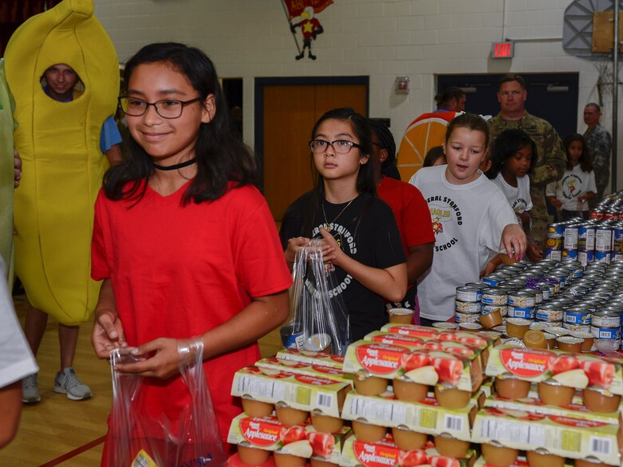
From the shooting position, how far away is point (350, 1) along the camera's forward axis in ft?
30.6

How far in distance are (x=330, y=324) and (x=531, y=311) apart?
610mm

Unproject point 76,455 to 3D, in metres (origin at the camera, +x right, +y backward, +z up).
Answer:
(-0.98, -3.05, -0.93)

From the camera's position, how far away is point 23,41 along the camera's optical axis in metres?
3.35

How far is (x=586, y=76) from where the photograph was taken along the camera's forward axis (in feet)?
26.9

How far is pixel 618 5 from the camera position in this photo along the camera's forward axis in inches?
264

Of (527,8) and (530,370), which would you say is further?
(527,8)

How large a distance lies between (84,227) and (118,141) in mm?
458

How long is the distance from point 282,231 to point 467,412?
1.22m

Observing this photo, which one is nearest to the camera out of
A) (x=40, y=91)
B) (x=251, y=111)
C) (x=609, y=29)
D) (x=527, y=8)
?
(x=40, y=91)

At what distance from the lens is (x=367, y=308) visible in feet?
6.94

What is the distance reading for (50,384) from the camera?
156 inches

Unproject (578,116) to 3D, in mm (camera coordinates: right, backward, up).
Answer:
(3075, -8339, 1341)

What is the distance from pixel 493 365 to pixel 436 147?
131 inches

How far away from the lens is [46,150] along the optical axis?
135 inches

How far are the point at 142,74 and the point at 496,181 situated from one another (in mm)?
3174

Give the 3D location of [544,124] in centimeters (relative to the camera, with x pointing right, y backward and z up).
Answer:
(169, -526, 79)

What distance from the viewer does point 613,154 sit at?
23.9 ft

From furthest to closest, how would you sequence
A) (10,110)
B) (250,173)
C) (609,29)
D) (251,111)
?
(251,111) > (609,29) > (10,110) > (250,173)

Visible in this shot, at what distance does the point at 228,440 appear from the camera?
4.41ft

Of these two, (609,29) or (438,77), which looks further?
(438,77)

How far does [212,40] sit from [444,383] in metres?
9.58

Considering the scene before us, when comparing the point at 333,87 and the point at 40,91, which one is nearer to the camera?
the point at 40,91
